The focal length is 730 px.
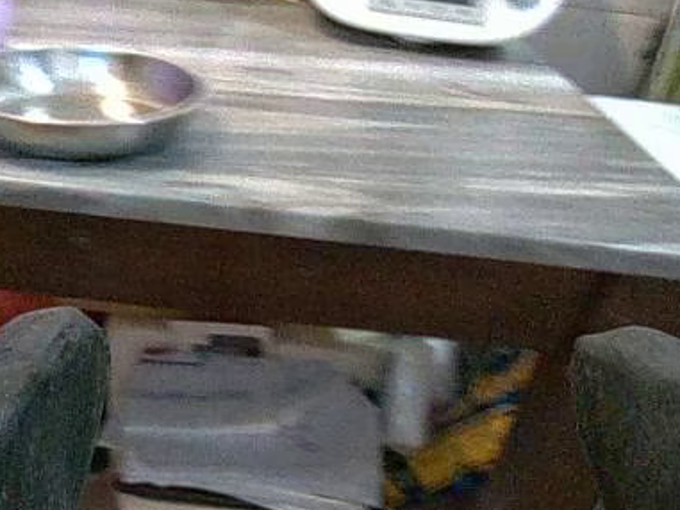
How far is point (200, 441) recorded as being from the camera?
83.2 cm

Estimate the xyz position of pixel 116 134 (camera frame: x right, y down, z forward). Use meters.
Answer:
(-0.119, -0.064, 0.379)

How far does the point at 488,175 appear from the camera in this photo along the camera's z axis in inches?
18.21

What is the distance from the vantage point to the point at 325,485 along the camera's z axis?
81.5 cm

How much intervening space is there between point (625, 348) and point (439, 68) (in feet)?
2.031

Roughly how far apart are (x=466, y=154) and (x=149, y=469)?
53.9 cm

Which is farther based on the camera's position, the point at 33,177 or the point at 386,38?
the point at 386,38

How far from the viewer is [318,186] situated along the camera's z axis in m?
0.408

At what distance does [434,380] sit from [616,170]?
527 mm

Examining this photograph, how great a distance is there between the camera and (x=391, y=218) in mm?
388

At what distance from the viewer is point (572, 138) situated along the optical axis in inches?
21.91

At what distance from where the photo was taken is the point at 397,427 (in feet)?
3.127

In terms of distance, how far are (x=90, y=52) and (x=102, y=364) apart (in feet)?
1.414

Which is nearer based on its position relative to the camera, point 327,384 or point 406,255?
point 406,255

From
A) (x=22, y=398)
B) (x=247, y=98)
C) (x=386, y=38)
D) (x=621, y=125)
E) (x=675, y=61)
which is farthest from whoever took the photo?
(x=675, y=61)

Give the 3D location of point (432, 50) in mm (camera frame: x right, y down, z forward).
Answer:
(88, -199, 741)

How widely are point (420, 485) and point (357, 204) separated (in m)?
0.702

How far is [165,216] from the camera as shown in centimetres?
37.7

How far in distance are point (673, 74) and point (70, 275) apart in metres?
0.758

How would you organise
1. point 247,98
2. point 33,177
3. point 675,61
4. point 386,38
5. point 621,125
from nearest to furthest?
point 33,177
point 247,98
point 621,125
point 386,38
point 675,61

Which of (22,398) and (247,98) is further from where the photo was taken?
(247,98)

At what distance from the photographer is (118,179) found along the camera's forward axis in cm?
38.0

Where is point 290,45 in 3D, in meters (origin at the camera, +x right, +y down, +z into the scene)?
(-0.048, -0.194, 0.688)
